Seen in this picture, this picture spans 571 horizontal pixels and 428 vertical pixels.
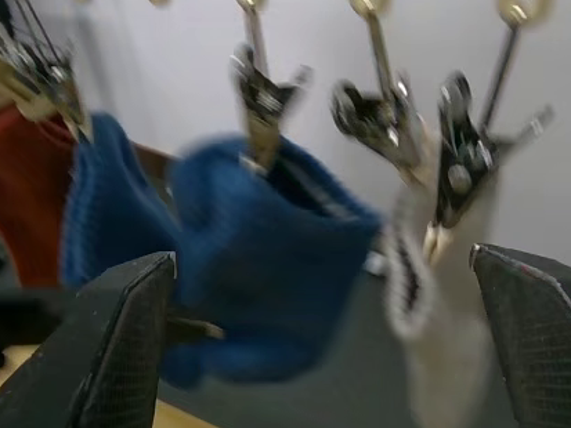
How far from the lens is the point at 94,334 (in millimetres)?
72

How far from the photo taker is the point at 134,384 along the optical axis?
0.257ft

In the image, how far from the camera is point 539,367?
0.081 m

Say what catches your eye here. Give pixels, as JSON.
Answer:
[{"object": "grey sock", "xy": [443, 321]}]

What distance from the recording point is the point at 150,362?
0.281ft

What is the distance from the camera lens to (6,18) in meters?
0.973

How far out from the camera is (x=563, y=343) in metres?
0.075

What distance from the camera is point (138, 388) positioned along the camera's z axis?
0.080 meters
